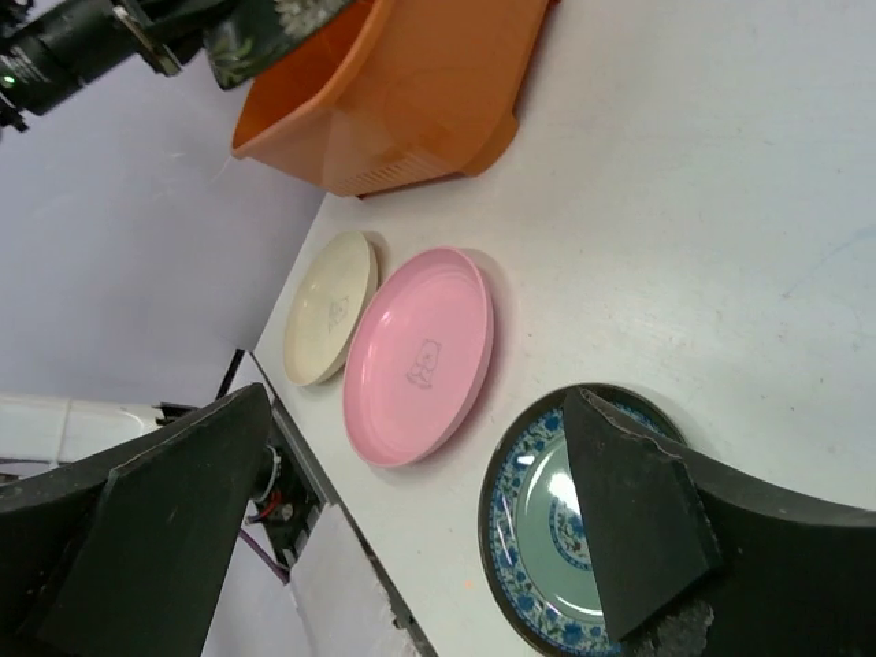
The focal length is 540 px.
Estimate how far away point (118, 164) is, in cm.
72.7
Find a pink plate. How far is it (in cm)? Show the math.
Location: (420, 348)
Endpoints: (382, 466), (454, 250)
Apparent span = sqrt((454 - 382)**2 + (466 - 250)**2) = 228 px
True span ~ 19.4 cm
Distance = focal length * true span / apparent span = 540 * 19.4 / 228 = 45.9 cm
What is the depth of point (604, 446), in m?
0.12
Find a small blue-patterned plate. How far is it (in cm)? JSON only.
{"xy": [534, 544], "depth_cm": 32.8}
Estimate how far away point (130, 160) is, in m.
0.73
